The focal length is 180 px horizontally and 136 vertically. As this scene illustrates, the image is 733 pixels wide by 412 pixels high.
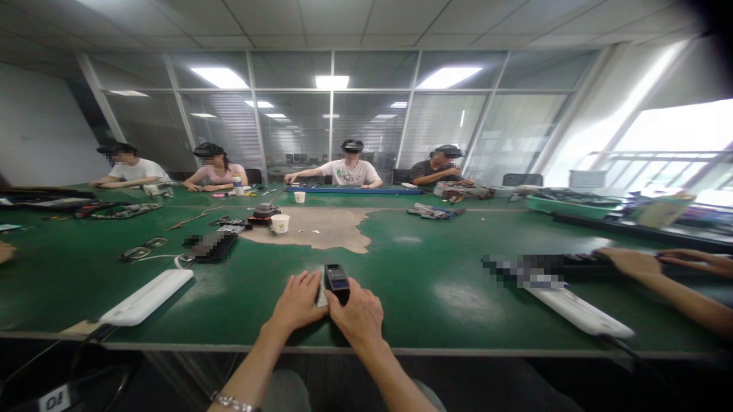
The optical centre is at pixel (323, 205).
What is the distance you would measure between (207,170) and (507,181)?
3764 millimetres

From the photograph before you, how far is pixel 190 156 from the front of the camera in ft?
14.58

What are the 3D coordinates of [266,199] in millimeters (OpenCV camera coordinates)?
(-424, -60, 1320)

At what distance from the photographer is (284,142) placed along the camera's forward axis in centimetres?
788.1

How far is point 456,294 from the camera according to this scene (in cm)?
43.6

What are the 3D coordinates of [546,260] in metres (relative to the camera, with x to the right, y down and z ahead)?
(0.668, 0.219, 0.529)

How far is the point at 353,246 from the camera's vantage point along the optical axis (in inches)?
25.44

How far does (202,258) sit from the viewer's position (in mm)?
540

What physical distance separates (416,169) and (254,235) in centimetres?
199.1

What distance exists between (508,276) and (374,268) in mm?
398

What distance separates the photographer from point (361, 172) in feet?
6.22

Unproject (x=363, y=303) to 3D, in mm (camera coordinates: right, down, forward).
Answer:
(72, 235, 322)

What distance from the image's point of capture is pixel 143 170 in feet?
7.33

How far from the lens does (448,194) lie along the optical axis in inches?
52.51

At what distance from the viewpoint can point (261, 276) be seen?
0.47 meters
